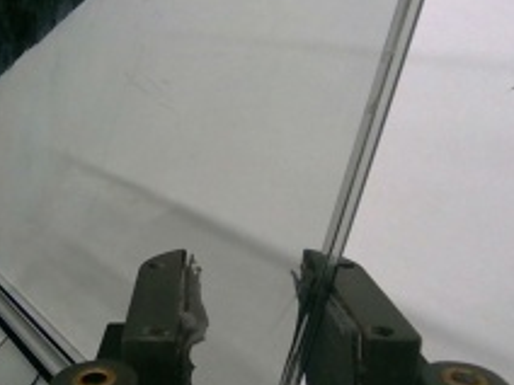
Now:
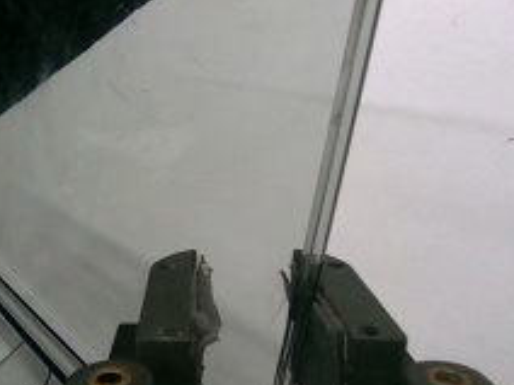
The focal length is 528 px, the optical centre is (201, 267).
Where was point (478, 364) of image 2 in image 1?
[481, 336]
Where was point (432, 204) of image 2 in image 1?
[431, 165]
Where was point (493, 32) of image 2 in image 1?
out of view
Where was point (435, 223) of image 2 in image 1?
[434, 186]
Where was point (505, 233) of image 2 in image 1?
[509, 193]
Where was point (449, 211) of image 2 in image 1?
[449, 172]
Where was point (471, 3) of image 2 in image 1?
out of view
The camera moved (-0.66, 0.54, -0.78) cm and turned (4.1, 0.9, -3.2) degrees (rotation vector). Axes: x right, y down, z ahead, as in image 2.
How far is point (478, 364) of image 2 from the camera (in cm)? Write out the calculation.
Same point in image 1: (481, 336)
Lens distortion: small
Without the rotation = (481, 336) rotated by (-4.1, -0.9, 3.2) degrees = (469, 390)
Parallax in y = 390 - 364 = 26 px
Pixels from centre = 390 - 267 = 123 px
Depth = (focal length × move down - pixels from centre × move ahead) / parallax = (528 × 0.54 - 123 × (-0.78)) / 26 = (285.12 - (-95.94)) / 26 = 381.06 / 26 = 14.7 cm
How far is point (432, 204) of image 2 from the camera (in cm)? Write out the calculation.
Same point in image 1: (431, 165)
Lens distortion: small
Without the rotation = (431, 165) rotated by (-4.1, -0.9, 3.2) degrees = (423, 217)
Parallax in y = 217 - 204 = 13 px
Pixels from centre = 217 - 267 = -50 px
Depth = (focal length × move down - pixels from centre × move ahead) / parallax = (528 × 0.54 - (-50) × (-0.78)) / 13 = (285.12 - 39) / 13 = 246.12 / 13 = 18.9 cm
